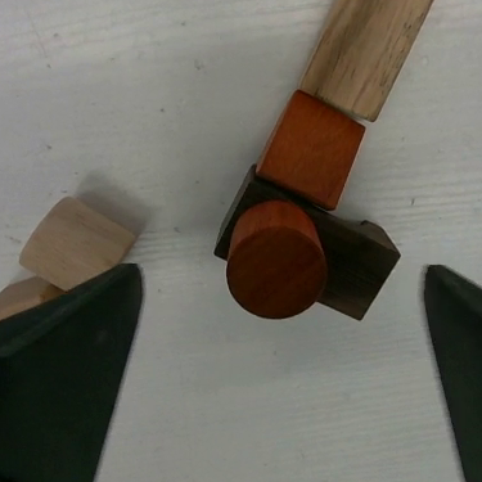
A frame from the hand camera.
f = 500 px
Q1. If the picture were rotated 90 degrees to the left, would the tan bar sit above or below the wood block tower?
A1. above

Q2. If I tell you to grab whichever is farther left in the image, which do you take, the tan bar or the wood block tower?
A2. the wood block tower

